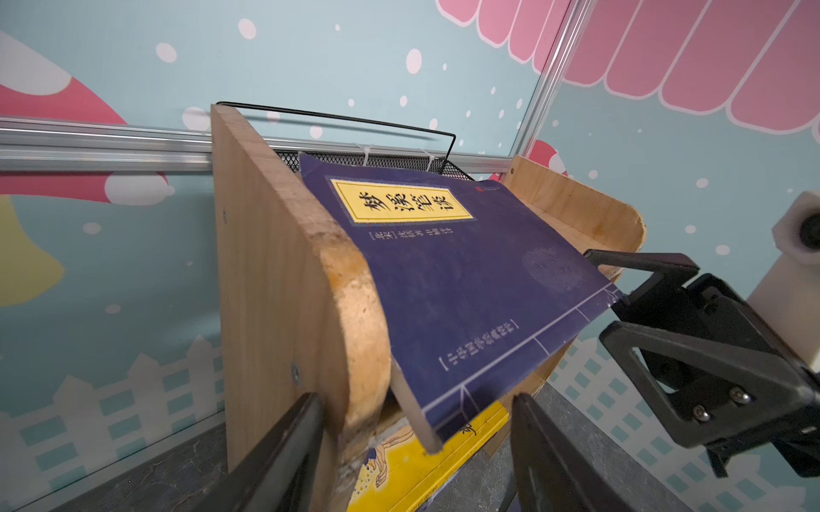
What's the horizontal offset of the navy book located at (466, 284) from the tool tip in this view?
Answer: right 26 mm
Please tell me how far I should go up or down in the gripper's own frame to center on the navy book located at (466, 284).
Answer: up 13 mm
Tell me the along-axis distance from the gripper's tips to the navy book located at (466, 284).
Answer: approx. 52 mm
